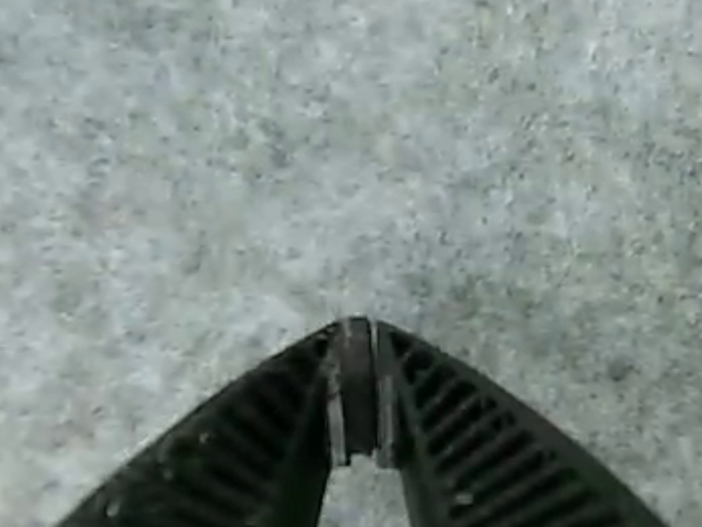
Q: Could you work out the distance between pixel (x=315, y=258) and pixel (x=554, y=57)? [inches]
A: 2 in
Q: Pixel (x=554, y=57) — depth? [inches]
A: 5 in
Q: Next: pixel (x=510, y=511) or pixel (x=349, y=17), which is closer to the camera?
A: pixel (x=510, y=511)
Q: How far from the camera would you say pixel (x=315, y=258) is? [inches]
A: 6 in
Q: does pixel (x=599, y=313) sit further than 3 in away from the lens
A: yes
